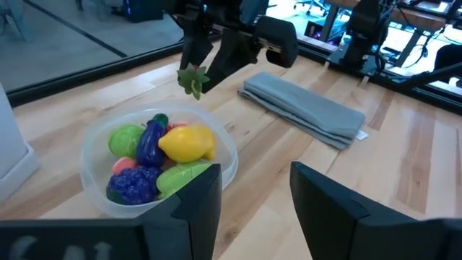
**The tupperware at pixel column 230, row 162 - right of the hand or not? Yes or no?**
no

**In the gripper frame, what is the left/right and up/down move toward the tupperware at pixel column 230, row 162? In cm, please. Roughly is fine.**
left 1 cm, down 8 cm

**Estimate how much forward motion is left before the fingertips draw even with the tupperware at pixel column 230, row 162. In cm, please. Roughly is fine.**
~16 cm

